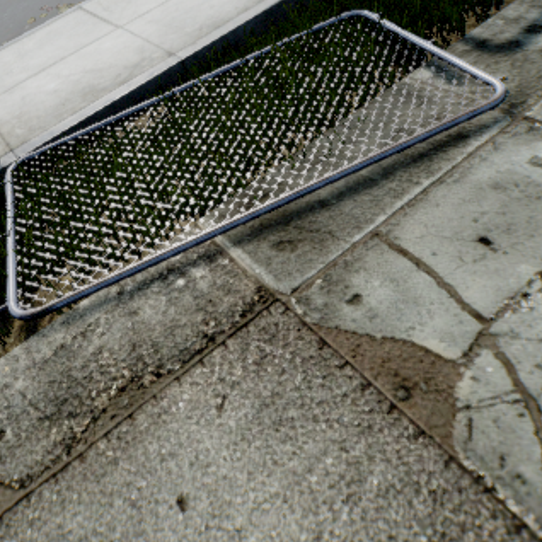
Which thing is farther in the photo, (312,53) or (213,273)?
(312,53)

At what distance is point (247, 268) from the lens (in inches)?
129

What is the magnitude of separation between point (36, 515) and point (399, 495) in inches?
64.6

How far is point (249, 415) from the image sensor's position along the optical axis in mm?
2711

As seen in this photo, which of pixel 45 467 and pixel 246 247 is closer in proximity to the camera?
pixel 45 467

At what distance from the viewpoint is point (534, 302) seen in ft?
9.16

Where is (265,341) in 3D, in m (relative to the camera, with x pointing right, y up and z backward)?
(-0.05, -0.35, -2.95)

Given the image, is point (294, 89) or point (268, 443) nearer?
point (268, 443)

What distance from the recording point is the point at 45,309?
3.29 meters

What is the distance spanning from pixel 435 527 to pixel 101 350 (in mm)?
1867

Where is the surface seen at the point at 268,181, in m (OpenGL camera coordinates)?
(-0.03, 0.63, -3.74)

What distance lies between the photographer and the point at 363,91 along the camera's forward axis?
435 centimetres

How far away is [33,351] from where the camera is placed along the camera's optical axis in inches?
127

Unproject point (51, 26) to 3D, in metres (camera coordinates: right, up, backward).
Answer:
(-2.93, 3.27, -6.66)

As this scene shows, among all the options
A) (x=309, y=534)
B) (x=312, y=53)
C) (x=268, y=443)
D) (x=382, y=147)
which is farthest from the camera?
(x=312, y=53)

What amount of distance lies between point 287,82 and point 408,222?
5.83ft

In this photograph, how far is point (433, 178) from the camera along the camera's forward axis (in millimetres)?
3441

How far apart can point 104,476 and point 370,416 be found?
4.19ft

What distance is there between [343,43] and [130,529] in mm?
4104

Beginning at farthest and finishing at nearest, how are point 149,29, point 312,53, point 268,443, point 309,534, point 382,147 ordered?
point 149,29
point 312,53
point 382,147
point 268,443
point 309,534

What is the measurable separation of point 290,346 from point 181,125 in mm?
2553

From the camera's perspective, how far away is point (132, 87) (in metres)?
5.05

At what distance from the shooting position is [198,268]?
3.37 metres
